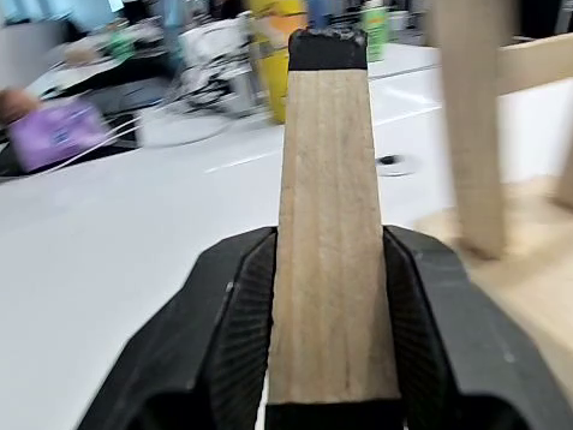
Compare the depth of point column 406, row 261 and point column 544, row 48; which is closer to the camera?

point column 406, row 261

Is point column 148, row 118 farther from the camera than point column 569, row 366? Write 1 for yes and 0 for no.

1

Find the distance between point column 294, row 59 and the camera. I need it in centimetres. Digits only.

14.1

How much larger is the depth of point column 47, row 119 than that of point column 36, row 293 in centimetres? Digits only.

29.2

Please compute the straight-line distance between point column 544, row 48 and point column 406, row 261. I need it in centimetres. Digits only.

18.9

